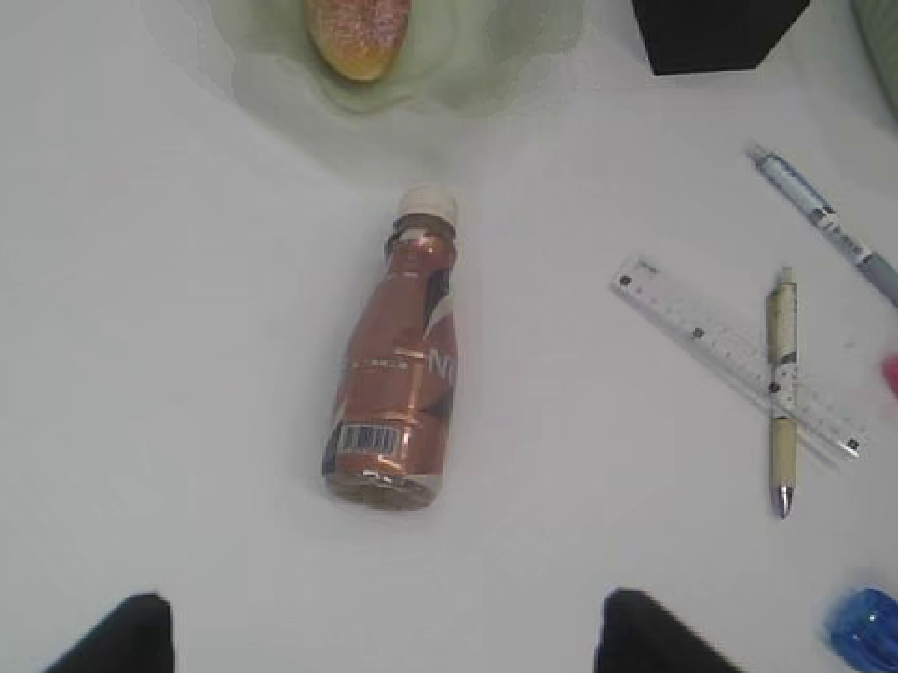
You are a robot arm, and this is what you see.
Tell the distance of the fingers tips to the ruler.
[1] 21.2 centimetres
[2] 44.5 centimetres
[3] 93.5 centimetres
=> [2]
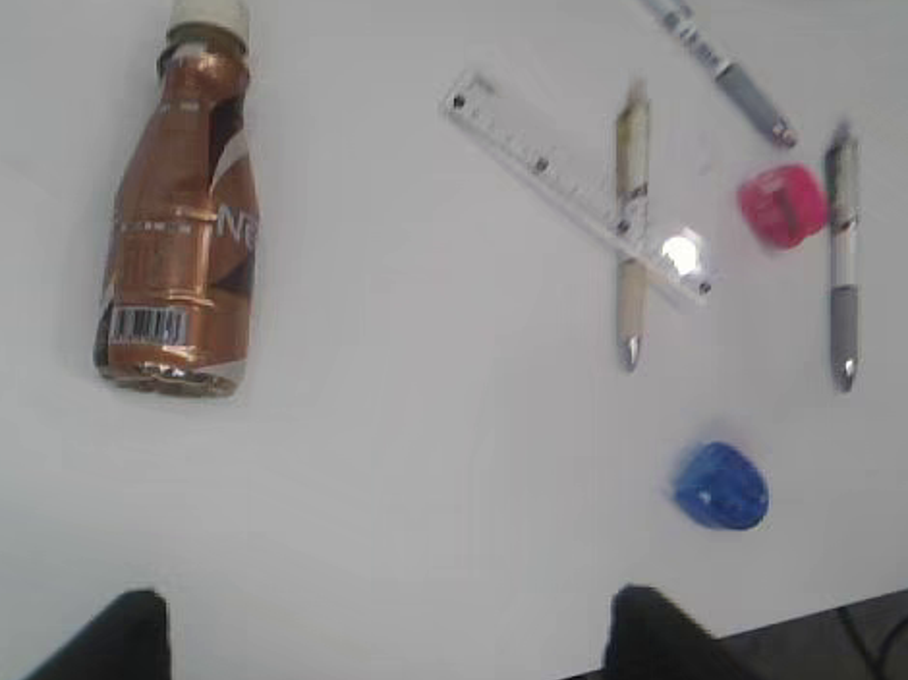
Tell the distance of the fingers tips to the ruler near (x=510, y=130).
[1] 38.2 centimetres
[2] 23.7 centimetres
=> [1]
